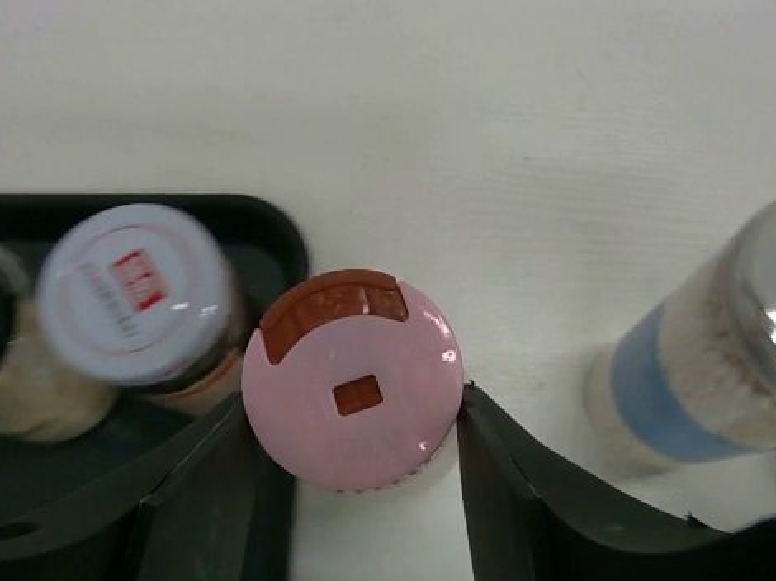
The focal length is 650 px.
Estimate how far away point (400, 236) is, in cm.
31.0
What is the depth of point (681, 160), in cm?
31.3
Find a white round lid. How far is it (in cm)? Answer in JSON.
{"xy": [136, 297], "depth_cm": 20.5}
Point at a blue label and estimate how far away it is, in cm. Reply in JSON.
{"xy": [649, 410], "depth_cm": 20.0}
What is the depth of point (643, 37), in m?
0.33
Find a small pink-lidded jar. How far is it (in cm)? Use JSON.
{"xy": [352, 382], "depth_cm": 13.2}
